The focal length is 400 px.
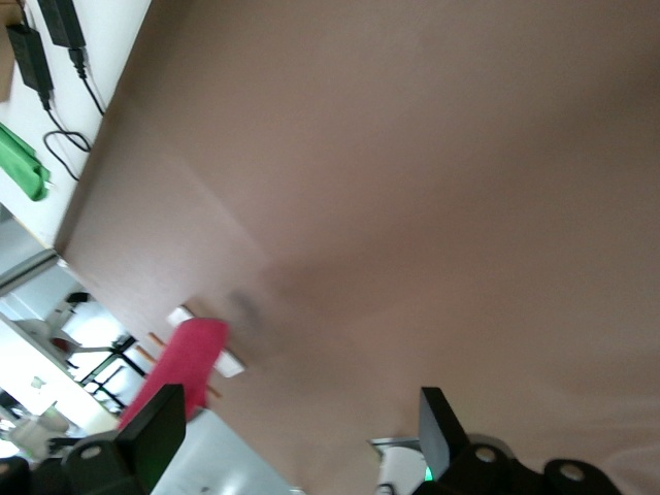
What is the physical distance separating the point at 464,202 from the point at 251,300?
0.53 metres

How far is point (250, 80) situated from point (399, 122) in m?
0.23

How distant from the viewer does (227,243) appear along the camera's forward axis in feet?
2.64

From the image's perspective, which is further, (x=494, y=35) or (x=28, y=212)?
(x=28, y=212)

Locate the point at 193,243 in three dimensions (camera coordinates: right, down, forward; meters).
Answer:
(-0.300, -0.011, 0.857)

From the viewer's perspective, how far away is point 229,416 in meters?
1.30

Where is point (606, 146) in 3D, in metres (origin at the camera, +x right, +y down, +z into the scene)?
(0.291, -0.109, 0.420)

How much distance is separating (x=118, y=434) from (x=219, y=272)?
780 millimetres

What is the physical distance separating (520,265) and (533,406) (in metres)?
0.29

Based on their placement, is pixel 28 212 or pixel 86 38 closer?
pixel 86 38

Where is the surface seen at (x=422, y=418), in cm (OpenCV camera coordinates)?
(3.2, 6.1, 14.3)

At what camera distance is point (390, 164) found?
1.791ft

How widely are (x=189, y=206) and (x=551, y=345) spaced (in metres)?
0.68

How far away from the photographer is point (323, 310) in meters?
0.78

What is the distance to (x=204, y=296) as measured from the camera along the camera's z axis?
95.3 centimetres

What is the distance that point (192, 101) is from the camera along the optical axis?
0.64 meters

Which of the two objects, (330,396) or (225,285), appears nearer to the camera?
(225,285)

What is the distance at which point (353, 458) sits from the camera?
1.07 meters

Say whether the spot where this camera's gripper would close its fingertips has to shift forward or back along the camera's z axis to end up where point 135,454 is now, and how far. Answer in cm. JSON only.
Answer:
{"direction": "back", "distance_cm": 5.0}

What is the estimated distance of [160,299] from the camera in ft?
3.50

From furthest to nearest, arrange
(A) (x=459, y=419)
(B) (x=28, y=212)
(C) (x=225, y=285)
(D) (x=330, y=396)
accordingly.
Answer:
(B) (x=28, y=212)
(D) (x=330, y=396)
(C) (x=225, y=285)
(A) (x=459, y=419)

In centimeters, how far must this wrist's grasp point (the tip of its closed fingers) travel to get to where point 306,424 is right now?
101.1

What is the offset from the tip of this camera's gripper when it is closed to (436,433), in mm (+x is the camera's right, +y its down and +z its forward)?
(43, -3, -42)

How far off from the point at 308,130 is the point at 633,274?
1.501 ft

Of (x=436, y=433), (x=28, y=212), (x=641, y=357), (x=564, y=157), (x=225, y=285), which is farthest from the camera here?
(x=28, y=212)

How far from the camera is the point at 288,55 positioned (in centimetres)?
52.6

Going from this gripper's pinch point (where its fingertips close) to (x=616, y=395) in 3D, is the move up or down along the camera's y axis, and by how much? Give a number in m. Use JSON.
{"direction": "down", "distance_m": 0.157}
